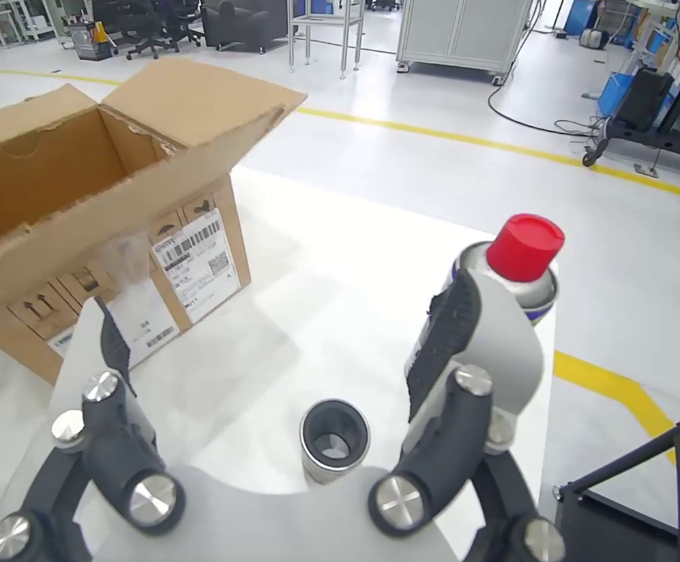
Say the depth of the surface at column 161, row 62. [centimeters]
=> 43.8 cm
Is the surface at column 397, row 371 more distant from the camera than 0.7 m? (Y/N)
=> N
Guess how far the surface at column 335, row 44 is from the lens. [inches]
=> 150.4 in
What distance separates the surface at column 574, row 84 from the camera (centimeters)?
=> 297.0 cm
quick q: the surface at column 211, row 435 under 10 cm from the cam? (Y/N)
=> N
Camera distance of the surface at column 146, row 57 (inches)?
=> 135.8 in
